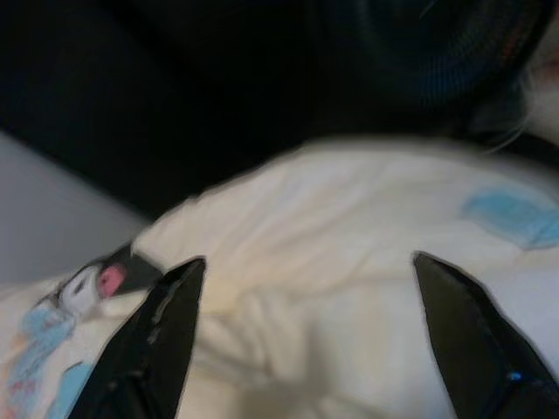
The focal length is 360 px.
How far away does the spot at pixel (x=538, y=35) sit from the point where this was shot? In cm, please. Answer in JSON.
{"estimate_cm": 49.6}
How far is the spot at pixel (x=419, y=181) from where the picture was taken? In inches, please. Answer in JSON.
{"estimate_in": 11.6}
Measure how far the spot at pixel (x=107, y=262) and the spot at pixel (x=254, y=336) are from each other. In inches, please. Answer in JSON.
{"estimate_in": 9.1}
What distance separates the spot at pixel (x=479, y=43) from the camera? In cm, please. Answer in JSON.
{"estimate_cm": 49.6}
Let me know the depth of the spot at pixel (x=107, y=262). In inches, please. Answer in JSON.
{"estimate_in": 15.6}
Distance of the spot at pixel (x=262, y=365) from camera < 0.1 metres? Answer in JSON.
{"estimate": false}
